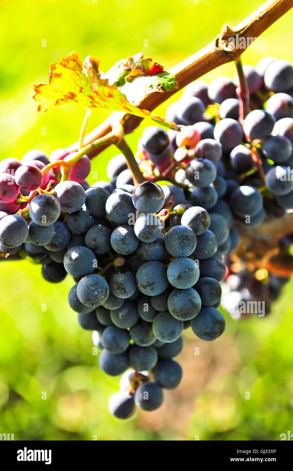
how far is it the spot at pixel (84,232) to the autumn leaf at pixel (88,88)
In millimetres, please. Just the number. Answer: 63
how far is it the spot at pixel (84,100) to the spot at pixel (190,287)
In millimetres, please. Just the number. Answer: 93
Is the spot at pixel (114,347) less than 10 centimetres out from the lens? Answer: No.
